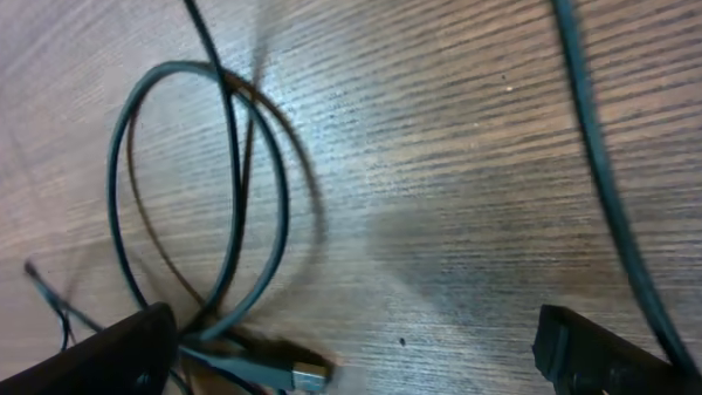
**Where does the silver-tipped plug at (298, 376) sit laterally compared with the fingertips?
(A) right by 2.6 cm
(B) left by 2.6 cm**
(B) left by 2.6 cm

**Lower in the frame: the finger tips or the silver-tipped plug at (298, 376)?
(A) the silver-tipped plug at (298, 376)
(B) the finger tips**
(A) the silver-tipped plug at (298, 376)

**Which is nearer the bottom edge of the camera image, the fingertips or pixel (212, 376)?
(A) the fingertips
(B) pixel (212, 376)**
(B) pixel (212, 376)

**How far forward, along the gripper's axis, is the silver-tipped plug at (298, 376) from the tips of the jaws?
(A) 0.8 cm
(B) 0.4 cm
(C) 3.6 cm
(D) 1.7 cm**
(C) 3.6 cm

